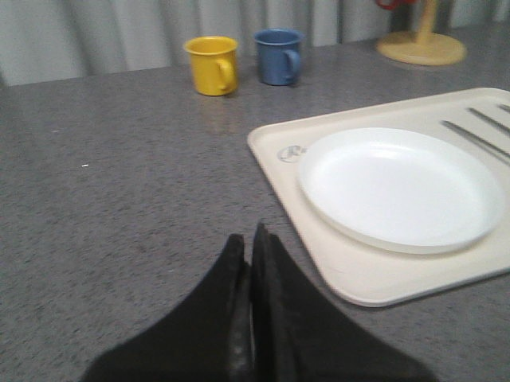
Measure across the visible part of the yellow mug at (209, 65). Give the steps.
Real span ≈ 6.4 cm
Edges: (191, 65), (236, 65)
Apparent span = 236 − 191 = 45 px
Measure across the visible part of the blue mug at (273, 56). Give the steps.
Real span ≈ 6.8 cm
Edges: (257, 56), (300, 56)
Apparent span = 300 − 257 = 43 px
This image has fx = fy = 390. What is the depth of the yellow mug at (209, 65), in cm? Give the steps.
Depth = focal length × real span ÷ apparent span = 390 × 6.4 ÷ 45 = 55.5 cm
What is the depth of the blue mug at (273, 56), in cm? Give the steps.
Depth = focal length × real span ÷ apparent span = 390 × 6.8 ÷ 43 = 61.7 cm
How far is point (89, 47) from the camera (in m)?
0.659
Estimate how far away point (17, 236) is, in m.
0.359
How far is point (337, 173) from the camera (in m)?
0.415
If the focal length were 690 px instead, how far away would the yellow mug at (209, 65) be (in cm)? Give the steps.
Depth = focal length × real span ÷ apparent span = 690 × 6.4 ÷ 45 = 98.1 cm
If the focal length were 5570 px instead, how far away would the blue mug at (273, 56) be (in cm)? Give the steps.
Depth = focal length × real span ÷ apparent span = 5570 × 6.8 ÷ 43 = 880.8 cm
